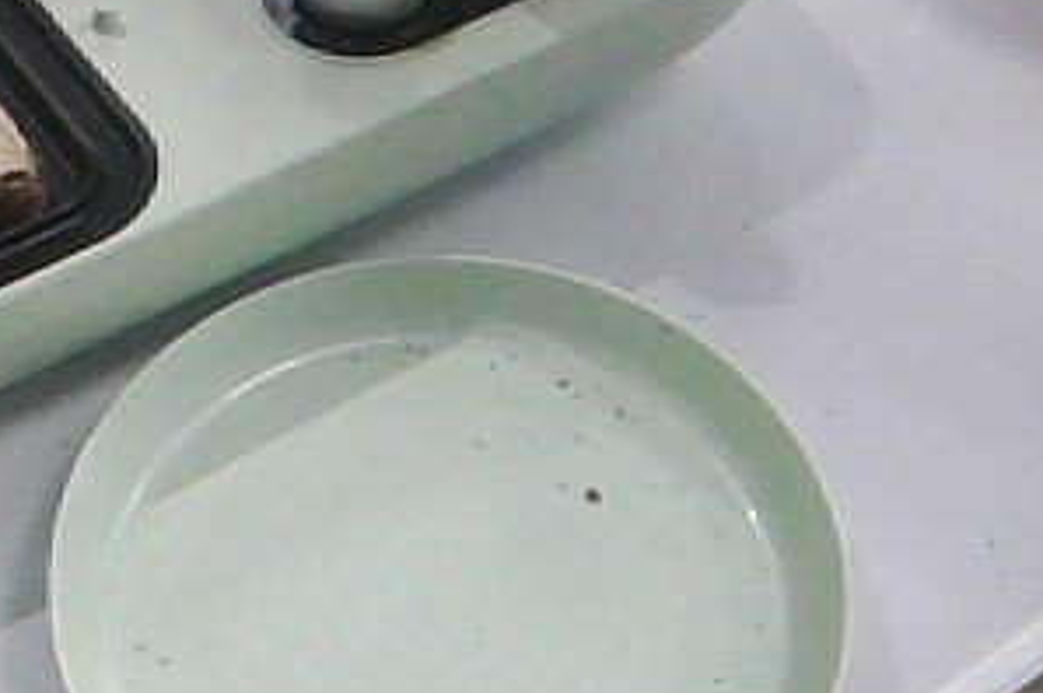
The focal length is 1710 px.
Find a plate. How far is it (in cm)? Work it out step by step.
Pixel: (449, 596)
Edge pixels: (50, 598), (845, 598)
Apparent size = 845 - 50 = 795 px
True size ≈ 18.3 cm
Depth = focal length × true size / apparent size = 1710 × 18.3 / 795 = 39.4 cm
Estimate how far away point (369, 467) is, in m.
0.428
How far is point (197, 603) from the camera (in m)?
0.405
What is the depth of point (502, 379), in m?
0.445
